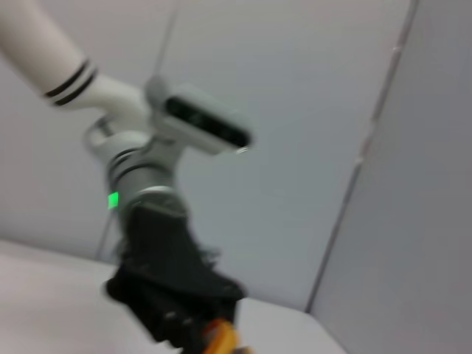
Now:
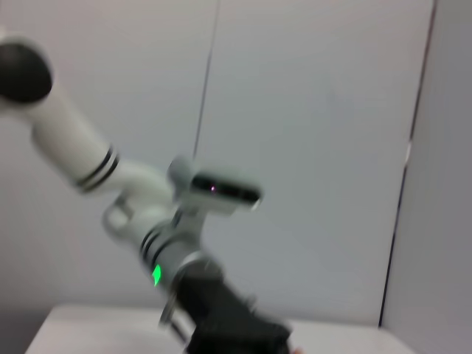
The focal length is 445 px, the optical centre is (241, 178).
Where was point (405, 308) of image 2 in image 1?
[334, 299]
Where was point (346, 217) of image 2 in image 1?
[295, 202]
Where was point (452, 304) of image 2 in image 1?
[379, 303]
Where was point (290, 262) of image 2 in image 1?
[230, 237]
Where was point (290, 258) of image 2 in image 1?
[231, 232]
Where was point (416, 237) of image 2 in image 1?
[358, 232]
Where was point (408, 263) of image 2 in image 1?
[346, 256]
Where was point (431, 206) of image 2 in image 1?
[379, 204]
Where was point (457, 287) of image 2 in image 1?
[387, 286]
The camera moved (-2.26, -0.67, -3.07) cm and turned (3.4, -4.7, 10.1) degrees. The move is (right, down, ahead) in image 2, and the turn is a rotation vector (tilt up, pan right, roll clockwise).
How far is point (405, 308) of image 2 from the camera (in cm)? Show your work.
Match in image 1: (334, 299)
Lens distortion: small
Corrected for the turn = (334, 299) rotated by (-3.4, 4.7, -10.1) degrees = (398, 309)
Disparity in x = 398 - 405 = -7 px, too small to triangulate
Estimated depth: about 89.0 cm
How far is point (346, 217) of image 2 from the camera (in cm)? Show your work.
Match in image 1: (295, 202)
Lens distortion: small
Corrected for the turn = (295, 202) rotated by (-3.4, 4.7, -10.1) degrees = (338, 216)
Disparity in x = 338 - 346 = -8 px, too small to triangulate
Estimated depth: about 90.8 cm
